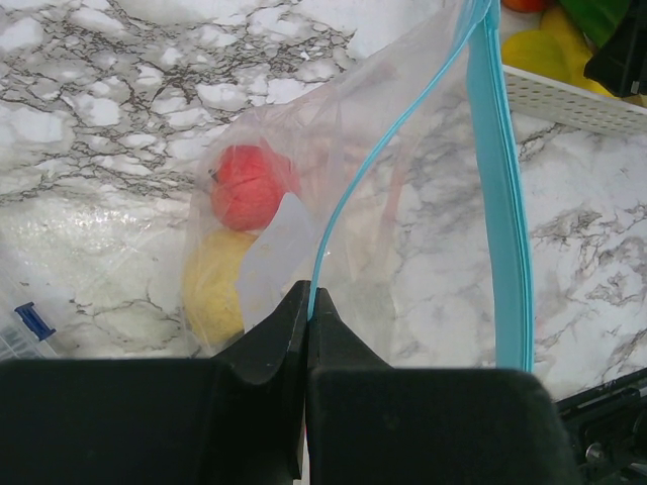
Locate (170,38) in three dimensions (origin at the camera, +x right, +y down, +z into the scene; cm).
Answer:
(-12.4, -16.6, 31.3)

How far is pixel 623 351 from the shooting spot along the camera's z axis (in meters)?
0.49

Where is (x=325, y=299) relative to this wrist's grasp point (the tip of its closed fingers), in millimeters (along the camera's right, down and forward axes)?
(6, -2, -25)

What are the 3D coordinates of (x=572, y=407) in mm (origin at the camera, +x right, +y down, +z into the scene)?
(295, 192, 469)

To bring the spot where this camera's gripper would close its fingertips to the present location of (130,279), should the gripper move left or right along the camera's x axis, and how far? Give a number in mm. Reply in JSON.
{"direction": "left", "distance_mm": 147}

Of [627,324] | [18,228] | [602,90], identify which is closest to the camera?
[18,228]

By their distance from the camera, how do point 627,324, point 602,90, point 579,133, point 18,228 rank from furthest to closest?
point 627,324
point 579,133
point 602,90
point 18,228

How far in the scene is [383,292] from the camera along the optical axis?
38.3 cm

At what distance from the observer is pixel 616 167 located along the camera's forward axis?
0.48 meters

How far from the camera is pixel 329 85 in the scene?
35.6 cm

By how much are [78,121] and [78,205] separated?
0.06 meters

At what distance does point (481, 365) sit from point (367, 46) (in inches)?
13.52

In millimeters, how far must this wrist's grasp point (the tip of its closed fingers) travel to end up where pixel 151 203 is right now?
217

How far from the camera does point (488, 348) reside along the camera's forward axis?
0.42m

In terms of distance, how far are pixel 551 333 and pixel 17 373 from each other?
0.52 m

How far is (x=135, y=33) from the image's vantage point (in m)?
0.30

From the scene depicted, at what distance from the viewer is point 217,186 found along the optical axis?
308mm

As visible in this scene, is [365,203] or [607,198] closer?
[365,203]

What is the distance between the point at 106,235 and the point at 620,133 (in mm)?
550

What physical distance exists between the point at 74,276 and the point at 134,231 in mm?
54

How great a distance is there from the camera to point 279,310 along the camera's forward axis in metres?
0.11

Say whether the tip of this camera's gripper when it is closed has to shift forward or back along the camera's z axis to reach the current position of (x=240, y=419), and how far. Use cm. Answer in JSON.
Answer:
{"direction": "back", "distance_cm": 10.2}

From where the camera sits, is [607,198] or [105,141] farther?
[607,198]

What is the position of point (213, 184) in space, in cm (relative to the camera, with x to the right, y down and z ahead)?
(-8.9, -5.0, 31.3)

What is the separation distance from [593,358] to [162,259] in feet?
1.65

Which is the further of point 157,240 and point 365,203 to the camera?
point 365,203

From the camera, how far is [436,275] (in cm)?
40.0
